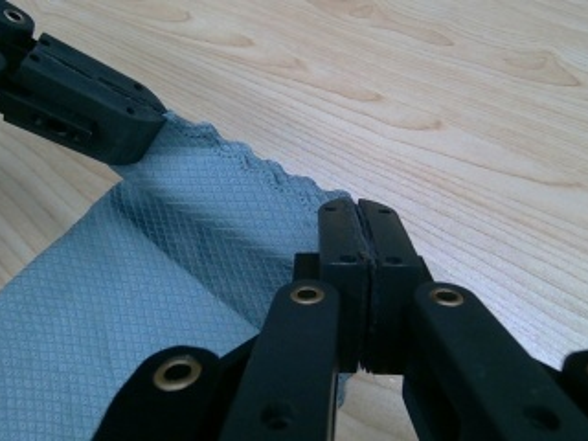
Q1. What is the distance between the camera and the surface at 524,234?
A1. 6.0in

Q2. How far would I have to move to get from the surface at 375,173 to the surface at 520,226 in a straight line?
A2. 2.5in

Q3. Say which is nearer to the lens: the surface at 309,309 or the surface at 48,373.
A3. The surface at 309,309

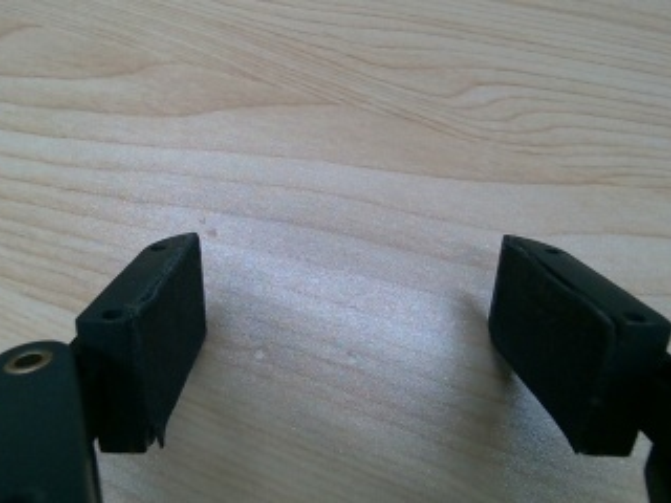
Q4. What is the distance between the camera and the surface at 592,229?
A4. 4.8in

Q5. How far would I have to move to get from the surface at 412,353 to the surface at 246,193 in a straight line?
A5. 2.3in

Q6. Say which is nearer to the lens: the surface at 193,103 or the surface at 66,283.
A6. The surface at 66,283

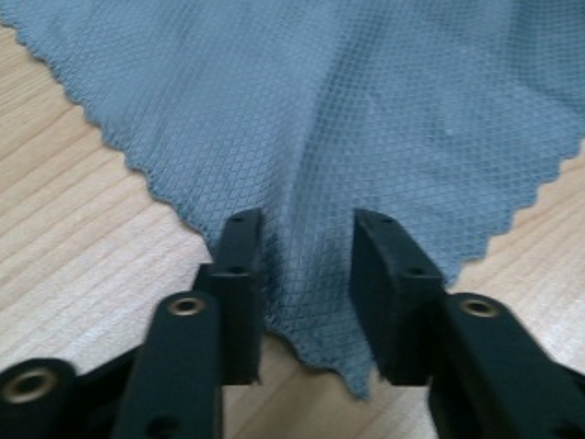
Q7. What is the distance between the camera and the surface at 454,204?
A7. 4.2in

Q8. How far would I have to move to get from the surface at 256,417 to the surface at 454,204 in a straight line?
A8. 2.9in

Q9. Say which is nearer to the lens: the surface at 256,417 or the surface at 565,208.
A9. The surface at 256,417

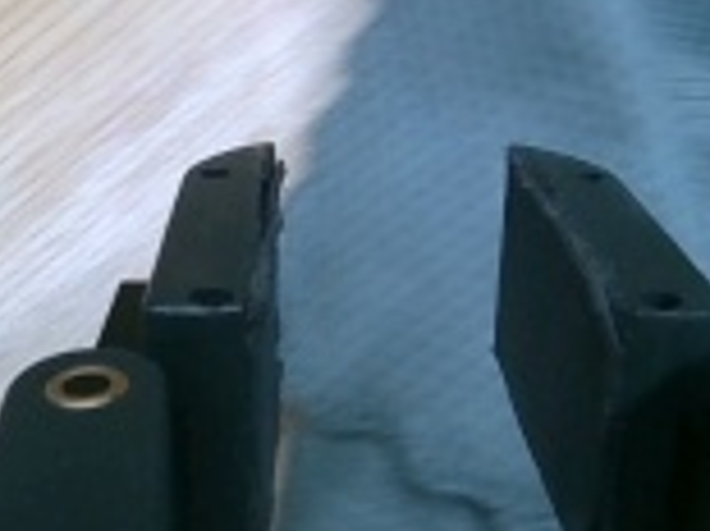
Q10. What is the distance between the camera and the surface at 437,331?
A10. 5.3in

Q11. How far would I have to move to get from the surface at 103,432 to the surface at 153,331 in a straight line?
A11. 0.4in

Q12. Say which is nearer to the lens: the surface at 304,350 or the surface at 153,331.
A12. The surface at 153,331

